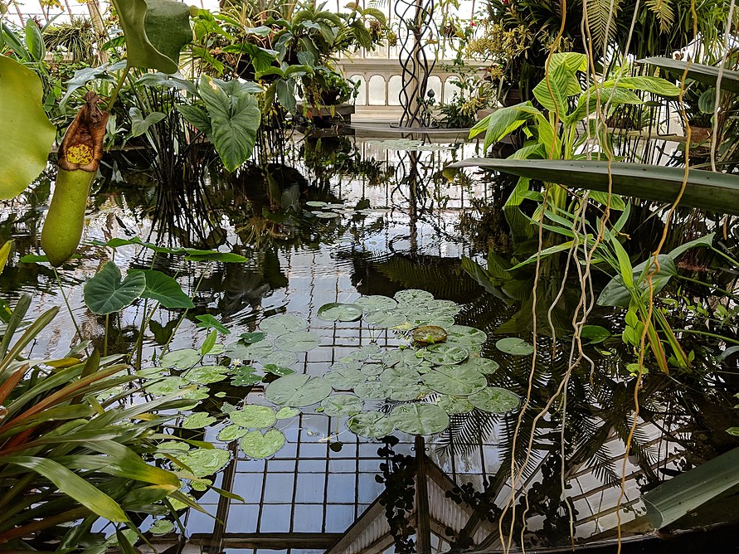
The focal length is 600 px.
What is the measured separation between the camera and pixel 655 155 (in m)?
4.06

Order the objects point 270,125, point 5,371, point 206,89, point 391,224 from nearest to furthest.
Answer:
point 5,371
point 206,89
point 391,224
point 270,125

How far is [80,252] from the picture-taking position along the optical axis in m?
2.18

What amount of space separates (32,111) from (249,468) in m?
0.71

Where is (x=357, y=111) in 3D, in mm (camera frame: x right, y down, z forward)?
(-169, -2416, 8731)

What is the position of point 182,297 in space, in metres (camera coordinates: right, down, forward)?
(-0.40, 0.04, 1.29)

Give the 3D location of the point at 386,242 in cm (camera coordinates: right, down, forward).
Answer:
(7, -14, 239)

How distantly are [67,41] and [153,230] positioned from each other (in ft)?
15.1

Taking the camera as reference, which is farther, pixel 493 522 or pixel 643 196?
pixel 493 522

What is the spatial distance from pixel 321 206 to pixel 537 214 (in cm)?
130

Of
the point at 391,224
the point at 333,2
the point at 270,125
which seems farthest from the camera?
the point at 333,2

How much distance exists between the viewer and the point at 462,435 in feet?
3.93

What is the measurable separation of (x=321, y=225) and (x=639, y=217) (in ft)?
4.30

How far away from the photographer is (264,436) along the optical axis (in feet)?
3.80

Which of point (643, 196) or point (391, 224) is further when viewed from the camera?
point (391, 224)

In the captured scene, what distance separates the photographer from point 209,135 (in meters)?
2.73

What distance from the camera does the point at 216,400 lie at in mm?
1281

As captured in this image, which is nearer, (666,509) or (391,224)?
(666,509)

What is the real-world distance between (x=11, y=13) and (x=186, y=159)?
10603mm

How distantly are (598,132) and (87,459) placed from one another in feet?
2.31

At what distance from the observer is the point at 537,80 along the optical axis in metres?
3.21

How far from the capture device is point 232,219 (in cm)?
272

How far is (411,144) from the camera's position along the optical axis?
14.9ft
